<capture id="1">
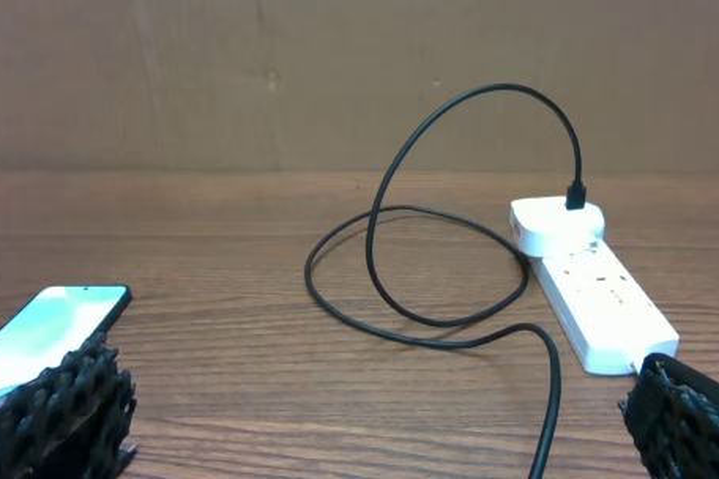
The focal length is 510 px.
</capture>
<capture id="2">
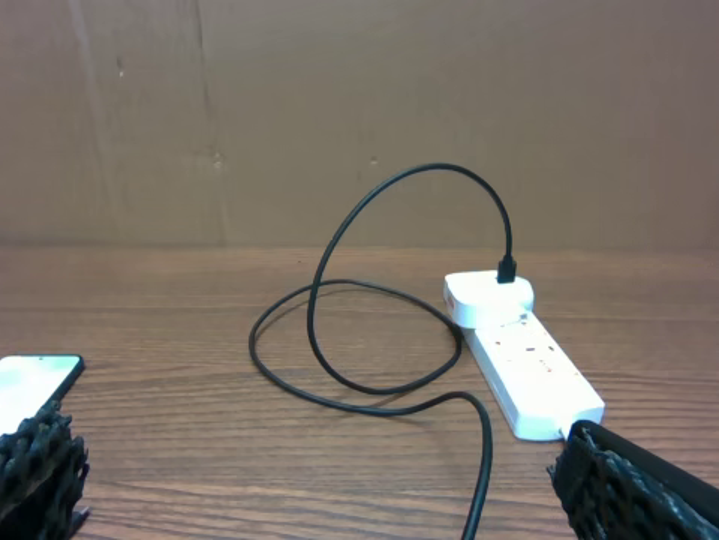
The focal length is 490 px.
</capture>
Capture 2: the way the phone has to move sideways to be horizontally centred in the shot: right.
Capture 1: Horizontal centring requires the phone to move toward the right.
